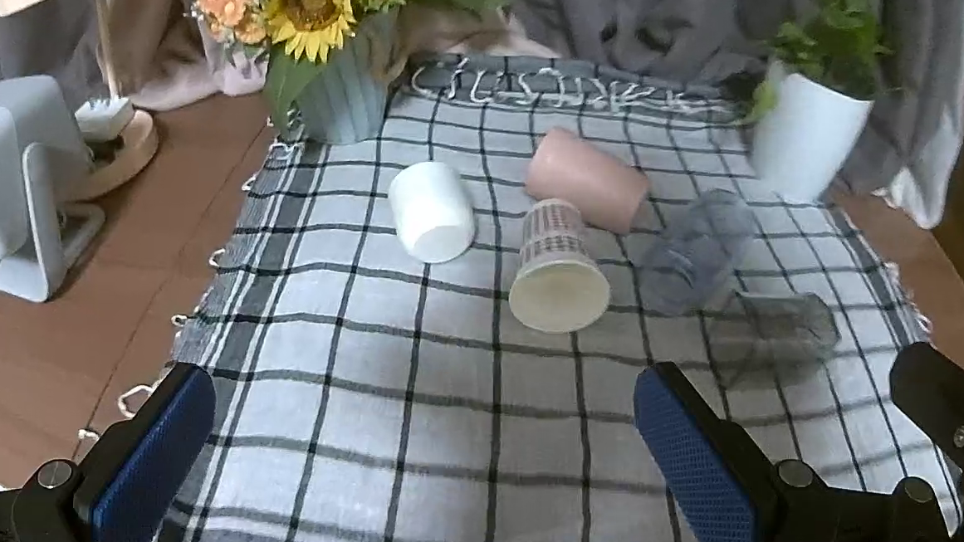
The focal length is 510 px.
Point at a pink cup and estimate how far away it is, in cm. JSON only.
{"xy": [584, 180], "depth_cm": 43.7}
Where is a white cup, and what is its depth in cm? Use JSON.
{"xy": [432, 212], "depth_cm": 40.3}
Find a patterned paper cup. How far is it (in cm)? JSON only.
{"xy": [555, 268], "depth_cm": 34.5}
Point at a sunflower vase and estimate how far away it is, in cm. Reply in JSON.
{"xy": [342, 90], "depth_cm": 52.8}
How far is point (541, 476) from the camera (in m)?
0.29
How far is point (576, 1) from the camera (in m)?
0.58
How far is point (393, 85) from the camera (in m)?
0.66
